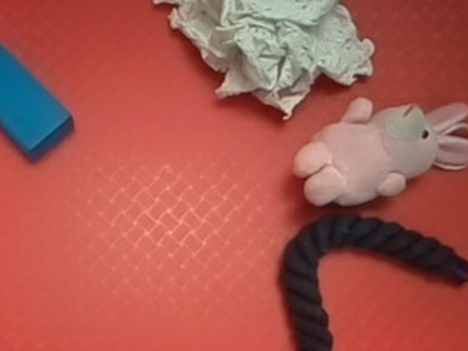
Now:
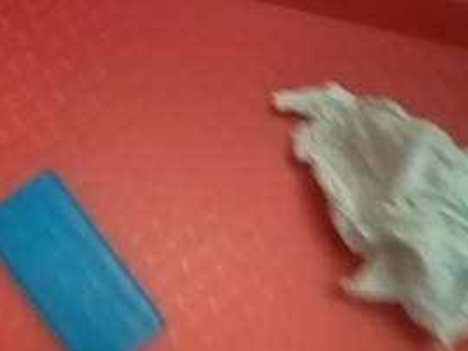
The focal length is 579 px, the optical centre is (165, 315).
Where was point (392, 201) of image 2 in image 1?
[221, 25]
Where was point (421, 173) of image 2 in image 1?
[233, 5]
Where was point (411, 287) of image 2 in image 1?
[249, 76]
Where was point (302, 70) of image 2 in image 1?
out of view
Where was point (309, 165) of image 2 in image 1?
[180, 28]
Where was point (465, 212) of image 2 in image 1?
[261, 18]
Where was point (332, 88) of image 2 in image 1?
out of view
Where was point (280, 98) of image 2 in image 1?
out of view
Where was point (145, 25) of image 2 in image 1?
out of view
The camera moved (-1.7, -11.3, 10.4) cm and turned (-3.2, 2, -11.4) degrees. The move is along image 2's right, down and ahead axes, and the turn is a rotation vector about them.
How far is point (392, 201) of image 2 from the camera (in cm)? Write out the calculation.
In image 1: (221, 25)
Lens distortion: too large to triangulate
Depth ≈ 15.7 cm
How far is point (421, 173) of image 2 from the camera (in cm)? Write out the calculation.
In image 1: (233, 5)
Lens distortion: too large to triangulate
Depth ≈ 15.2 cm
